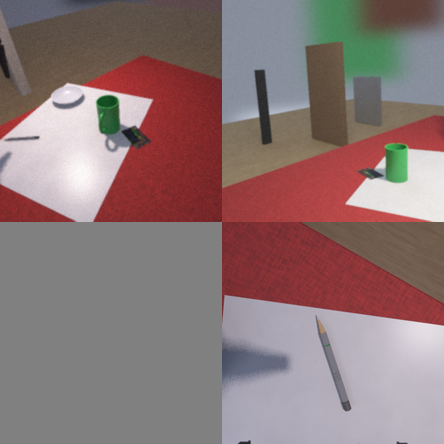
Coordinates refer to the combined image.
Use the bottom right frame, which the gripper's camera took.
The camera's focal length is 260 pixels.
Query: Is it the case that the point at (x=438, y=275) is closer to the camera than the pencil at (x=334, y=367)? (yes/no)
Result: no
Query: Give the depth of the point at (x=423, y=437) relative to the camera. Measure in inches. Answer in a sentence.
Result: Relative to the camera, the point at (x=423, y=437) sits at a depth of 12.5in.
Query: Let me know the depth of the point at (x=237, y=374). Measure in inches. Answer in a sentence.
Result: Along the camera's viewing axis, the point at (x=237, y=374) is 13.0in out.
Query: In terms of distance from the camera, by what margin does the point at (x=404, y=247) exceed the point at (x=335, y=408)? Measure in inches. Answer in a sentence.
Result: The depth gap between the point at (x=335, y=408) and the farther point at (x=404, y=247) is 22.9in.
Query: I'd like the distance from the camera to the point at (x=327, y=262). Measure in inches. Answer in a sentence.
Result: The point at (x=327, y=262) appears at a camera distance of 12.0in.
Query: Tell me the distance from the camera to the point at (x=259, y=264). Measure in inches. Answer in a sentence.
Result: From where the picture was taken, the point at (x=259, y=264) is about 12.3in away.
Query: How distant is the point at (x=259, y=264) from the pencil at (x=334, y=367)? Measure in inches. Answer in a sentence.
Result: The distance of the pencil at (x=334, y=367) from the point at (x=259, y=264) is about 5.9in.
Query: dist the point at (x=237, y=374) to the point at (x=404, y=247)? Measure in inches. Answer in a sentence.
Result: The direct distance between the point at (x=237, y=374) and the point at (x=404, y=247) works out to 30.1in.
